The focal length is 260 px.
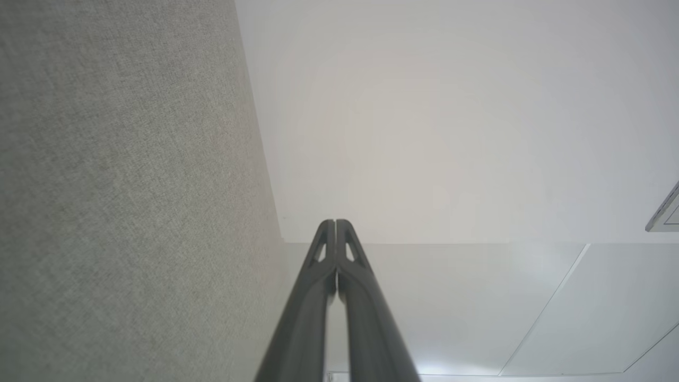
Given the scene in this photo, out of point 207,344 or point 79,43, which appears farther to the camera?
point 207,344

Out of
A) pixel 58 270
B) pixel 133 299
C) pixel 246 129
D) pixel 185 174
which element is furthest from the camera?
pixel 246 129

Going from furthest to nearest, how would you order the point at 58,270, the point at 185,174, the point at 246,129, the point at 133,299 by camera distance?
the point at 246,129
the point at 185,174
the point at 133,299
the point at 58,270

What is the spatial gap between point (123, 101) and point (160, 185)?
0.190 ft

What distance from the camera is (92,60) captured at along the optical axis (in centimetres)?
13.0

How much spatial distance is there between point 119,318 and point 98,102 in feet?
0.408

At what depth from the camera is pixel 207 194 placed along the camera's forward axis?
0.770 ft

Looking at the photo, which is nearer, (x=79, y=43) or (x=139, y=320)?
(x=79, y=43)

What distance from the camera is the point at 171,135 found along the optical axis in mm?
189

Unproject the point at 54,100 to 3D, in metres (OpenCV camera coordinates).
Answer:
(-0.131, -0.036, 0.113)

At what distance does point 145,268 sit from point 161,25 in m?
0.167

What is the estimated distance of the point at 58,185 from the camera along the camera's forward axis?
116 millimetres

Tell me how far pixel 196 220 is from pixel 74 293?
0.100m

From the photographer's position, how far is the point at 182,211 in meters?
0.201

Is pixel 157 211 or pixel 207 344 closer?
pixel 157 211

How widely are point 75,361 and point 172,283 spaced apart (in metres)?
0.071

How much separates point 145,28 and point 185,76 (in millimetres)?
44

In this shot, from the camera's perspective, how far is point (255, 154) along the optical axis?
1.219 ft

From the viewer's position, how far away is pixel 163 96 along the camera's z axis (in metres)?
0.181

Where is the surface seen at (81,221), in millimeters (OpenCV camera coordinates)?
(-130, 22, 126)

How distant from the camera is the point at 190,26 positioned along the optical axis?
0.214 metres

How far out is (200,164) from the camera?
22.5cm

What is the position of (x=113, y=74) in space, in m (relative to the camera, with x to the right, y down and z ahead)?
(-0.127, -0.059, 0.142)
